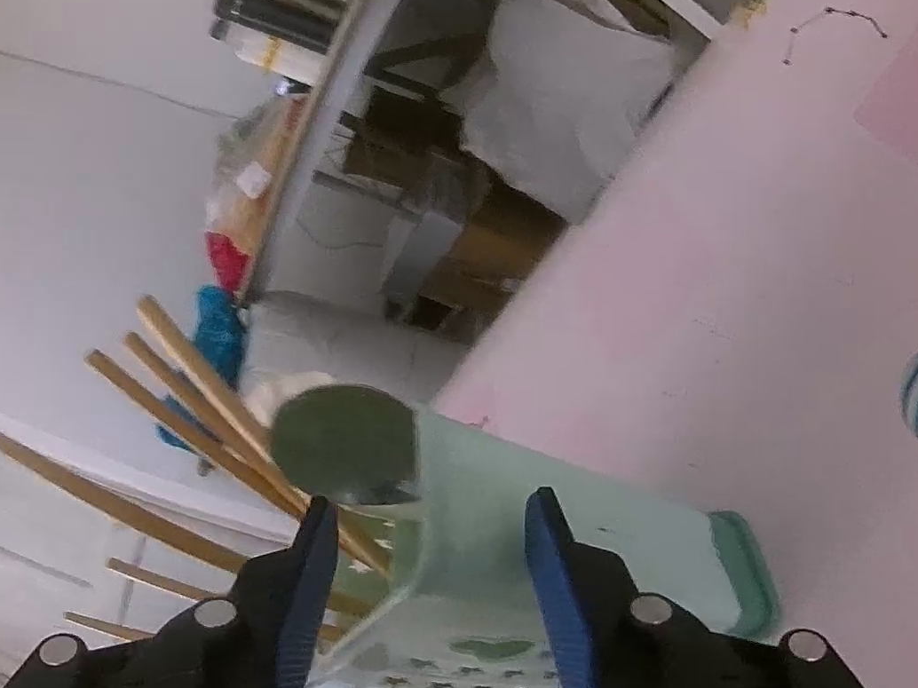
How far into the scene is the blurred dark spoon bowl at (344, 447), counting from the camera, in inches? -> Looks like 5.3 in.
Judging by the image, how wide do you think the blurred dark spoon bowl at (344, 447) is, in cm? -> It's about 3.7 cm across.
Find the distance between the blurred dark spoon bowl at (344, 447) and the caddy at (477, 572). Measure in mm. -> It's about 44 mm.
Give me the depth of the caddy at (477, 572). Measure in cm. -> I'd estimate 11.9 cm.
